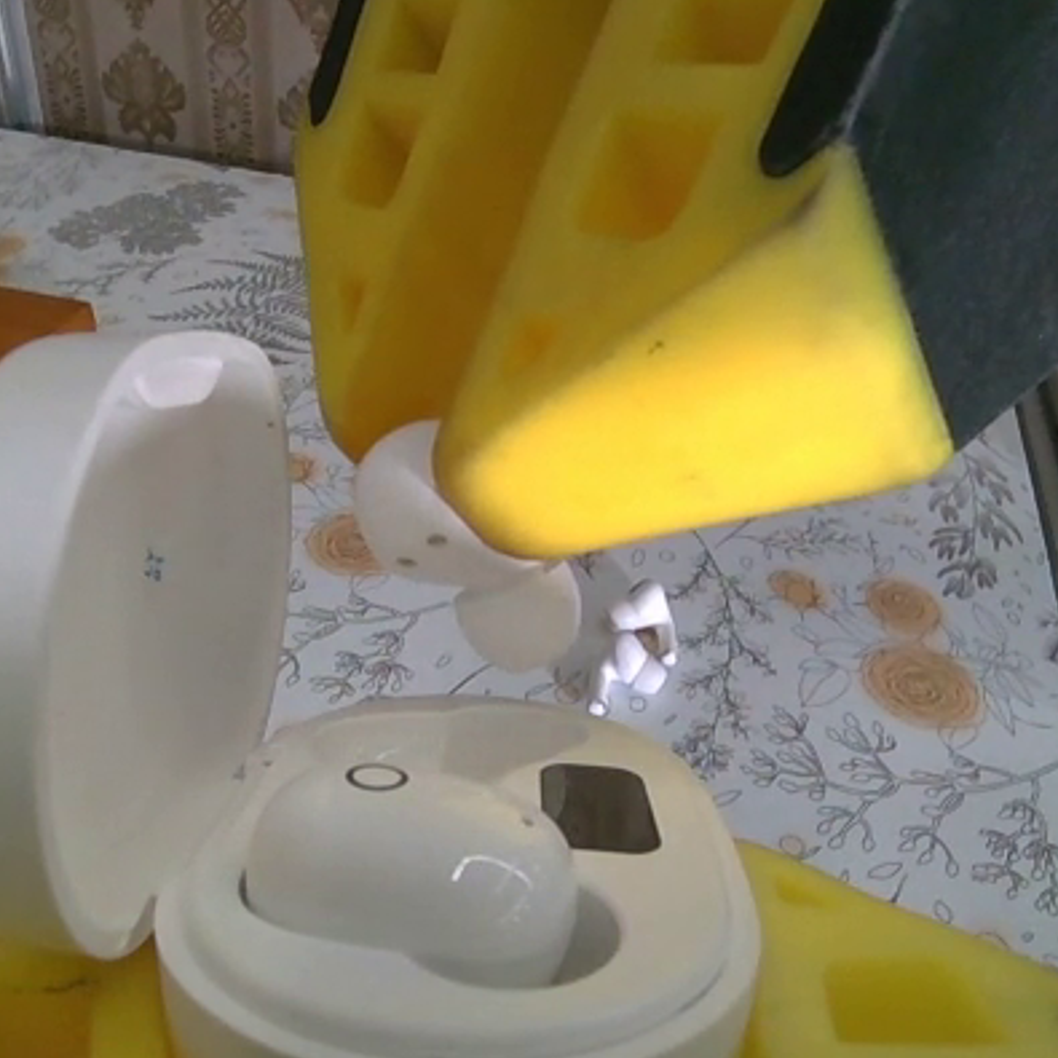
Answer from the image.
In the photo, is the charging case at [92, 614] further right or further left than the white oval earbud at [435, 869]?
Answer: left
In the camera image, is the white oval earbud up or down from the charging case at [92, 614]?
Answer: down
